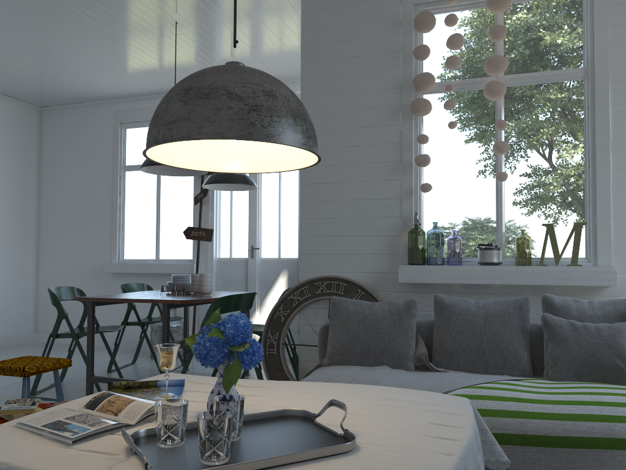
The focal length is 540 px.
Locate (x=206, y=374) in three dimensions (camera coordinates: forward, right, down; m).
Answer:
(6.02, -1.19, 1.44)

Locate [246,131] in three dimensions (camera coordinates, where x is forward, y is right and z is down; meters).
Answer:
(1.59, -0.19, -0.33)

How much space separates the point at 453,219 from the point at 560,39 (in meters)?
1.54

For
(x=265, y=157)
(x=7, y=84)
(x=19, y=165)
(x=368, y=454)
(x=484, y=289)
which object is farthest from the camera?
(x=19, y=165)

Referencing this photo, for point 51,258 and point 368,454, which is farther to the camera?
point 51,258

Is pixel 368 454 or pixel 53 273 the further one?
pixel 53 273

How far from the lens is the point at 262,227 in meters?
7.33

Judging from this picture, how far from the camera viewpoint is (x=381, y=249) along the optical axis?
4.35m

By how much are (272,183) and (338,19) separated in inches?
120

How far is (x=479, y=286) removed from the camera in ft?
13.4

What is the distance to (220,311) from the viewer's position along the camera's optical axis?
4.19m

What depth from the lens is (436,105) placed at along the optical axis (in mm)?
4314

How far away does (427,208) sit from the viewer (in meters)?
4.31

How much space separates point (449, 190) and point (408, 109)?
724 mm

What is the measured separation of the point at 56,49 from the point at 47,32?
1.58 ft

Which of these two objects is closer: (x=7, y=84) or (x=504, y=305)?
(x=504, y=305)

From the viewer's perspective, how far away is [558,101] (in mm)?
4027

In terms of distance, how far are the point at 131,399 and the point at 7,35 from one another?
18.2ft

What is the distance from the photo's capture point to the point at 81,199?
8250 millimetres

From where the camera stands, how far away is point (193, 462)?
4.55 ft

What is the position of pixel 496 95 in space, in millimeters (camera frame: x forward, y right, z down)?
(3967, 1340, -1094)

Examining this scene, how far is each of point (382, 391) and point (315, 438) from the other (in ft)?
2.20

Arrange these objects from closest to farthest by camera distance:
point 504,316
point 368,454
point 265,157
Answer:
1. point 368,454
2. point 265,157
3. point 504,316
